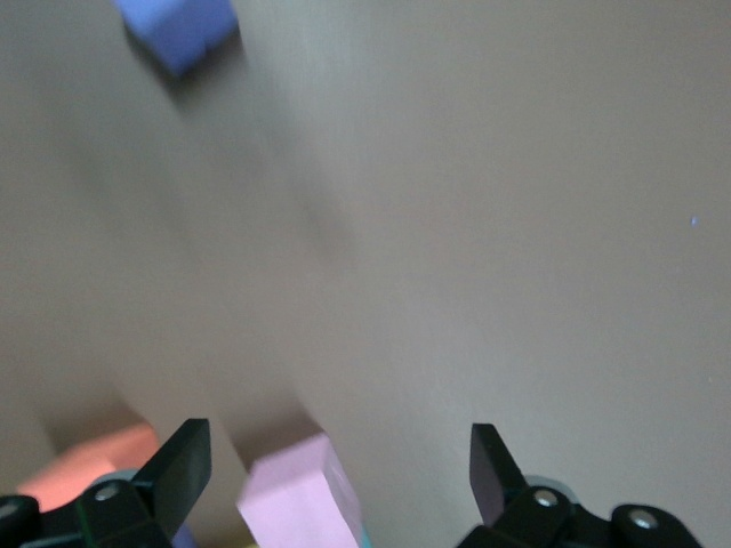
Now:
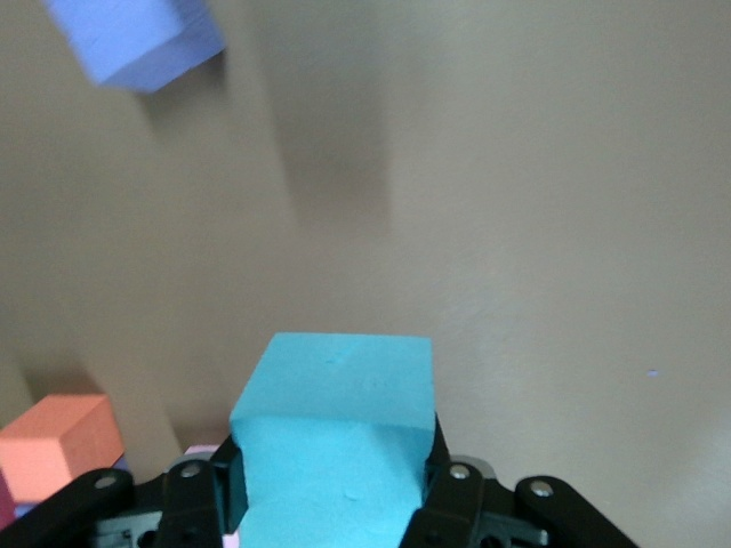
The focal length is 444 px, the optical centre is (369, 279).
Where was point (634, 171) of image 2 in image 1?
[606, 45]
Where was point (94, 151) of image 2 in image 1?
[120, 146]
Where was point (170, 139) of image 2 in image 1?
[196, 116]
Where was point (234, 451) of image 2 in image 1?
on the gripper
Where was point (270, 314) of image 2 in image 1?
[322, 268]
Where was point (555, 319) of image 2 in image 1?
[591, 193]
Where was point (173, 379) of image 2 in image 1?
[228, 380]
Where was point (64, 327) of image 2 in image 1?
[96, 353]
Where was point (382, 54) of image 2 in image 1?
[374, 0]
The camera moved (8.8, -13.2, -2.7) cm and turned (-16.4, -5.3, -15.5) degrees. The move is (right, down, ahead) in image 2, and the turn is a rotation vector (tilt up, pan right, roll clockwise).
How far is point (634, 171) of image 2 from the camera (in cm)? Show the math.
In image 1: (606, 45)
Lens distortion: small
Corrected for the turn = (606, 45) rotated by (16.4, 5.3, 15.5) degrees = (812, -68)
Disparity in y = -68 - 171 = -239 px
Pixels from centre = -68 - 279 = -347 px
Depth = (focal length × move down - pixels from centre × move ahead) / disparity = (444 × (-13.2) - (-347) × (-2.7)) / (-239) = (-5860.8 - 936.9) / (-239) = -6797.7 / (-239) = 28.4 cm
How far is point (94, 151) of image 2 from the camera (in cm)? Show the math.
In image 1: (120, 146)
Lens distortion: small
Corrected for the turn = (120, 146) rotated by (16.4, 5.3, 15.5) degrees = (203, -66)
Disparity in y = -66 - 151 = -217 px
Pixels from centre = -66 - 279 = -345 px
Depth = (focal length × move down - pixels from centre × move ahead) / disparity = (444 × (-13.2) - (-345) × (-2.7)) / (-217) = (-5860.8 - 931.5) / (-217) = -6792.3 / (-217) = 31.3 cm
